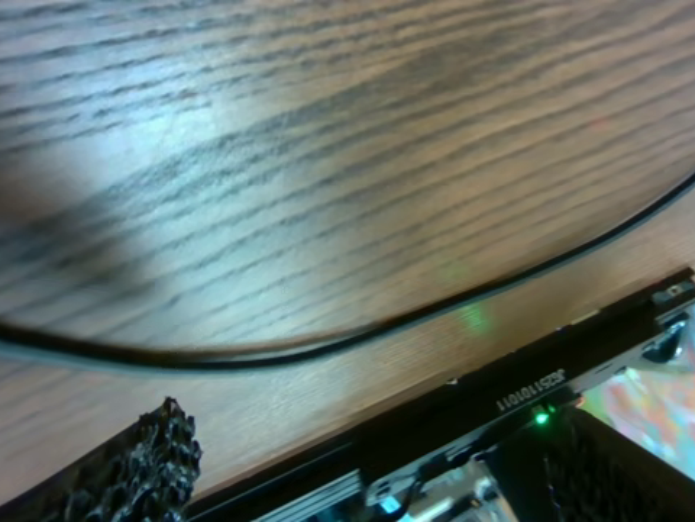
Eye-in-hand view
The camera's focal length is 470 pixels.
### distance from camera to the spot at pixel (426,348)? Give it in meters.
The spot at pixel (426,348) sits about 0.199 m away.

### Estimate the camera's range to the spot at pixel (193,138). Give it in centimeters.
Depth: 7.8 cm.

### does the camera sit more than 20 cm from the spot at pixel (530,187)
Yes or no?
no

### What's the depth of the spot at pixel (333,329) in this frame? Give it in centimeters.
The depth is 15.1 cm.

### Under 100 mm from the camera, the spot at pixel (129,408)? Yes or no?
no

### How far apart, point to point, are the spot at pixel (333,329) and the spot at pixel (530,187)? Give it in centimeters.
Just about 7.4 cm.

